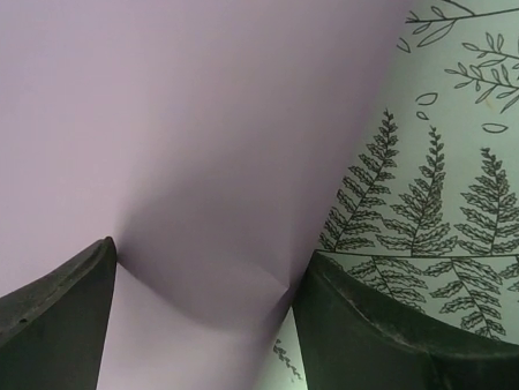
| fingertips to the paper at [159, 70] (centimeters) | 6.0 |
